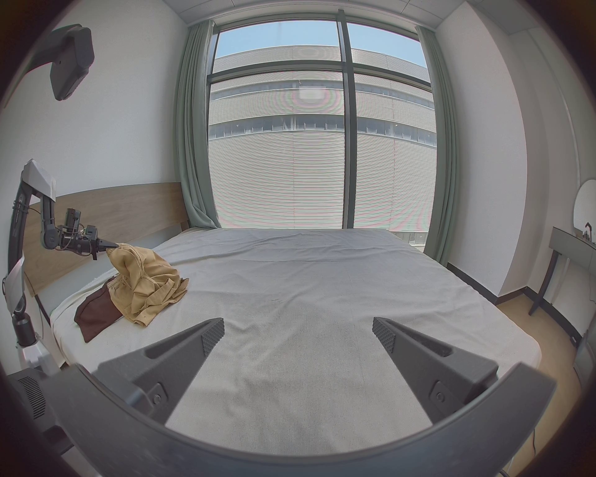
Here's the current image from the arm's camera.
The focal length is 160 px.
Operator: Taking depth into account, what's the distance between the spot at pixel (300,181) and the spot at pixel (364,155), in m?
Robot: 0.647 meters
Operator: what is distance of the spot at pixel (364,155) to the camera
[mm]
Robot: 1303 millimeters
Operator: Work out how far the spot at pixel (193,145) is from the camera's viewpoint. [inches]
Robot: 47.4 inches
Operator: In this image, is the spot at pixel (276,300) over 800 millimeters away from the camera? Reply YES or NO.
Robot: NO
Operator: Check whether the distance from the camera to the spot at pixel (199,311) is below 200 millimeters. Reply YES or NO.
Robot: NO
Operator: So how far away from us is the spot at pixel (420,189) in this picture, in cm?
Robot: 135.7 centimeters
